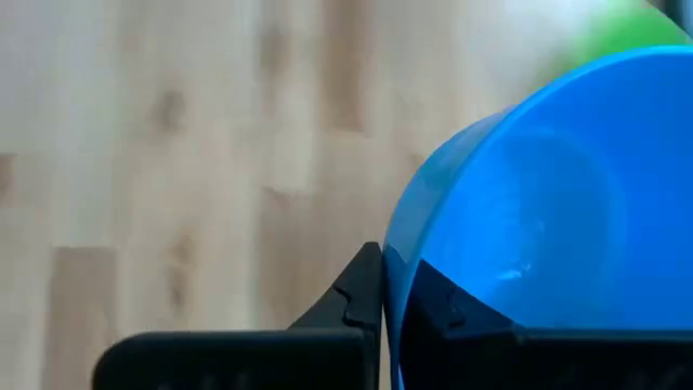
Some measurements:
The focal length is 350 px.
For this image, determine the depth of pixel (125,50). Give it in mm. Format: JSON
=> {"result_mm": 255}
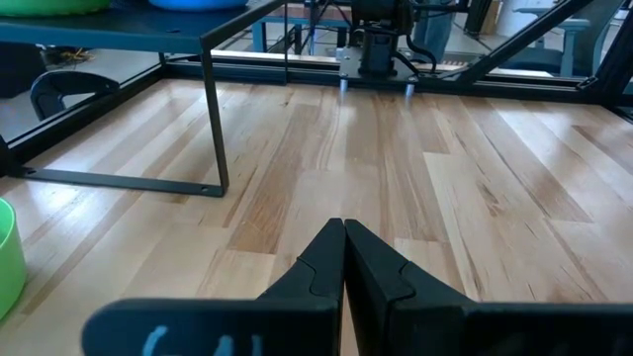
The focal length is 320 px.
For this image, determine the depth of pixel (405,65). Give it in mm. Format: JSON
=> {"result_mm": 541}
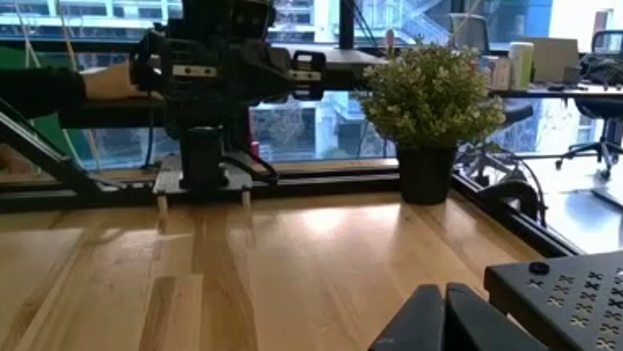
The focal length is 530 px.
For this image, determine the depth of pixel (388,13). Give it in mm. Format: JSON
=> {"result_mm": 3588}
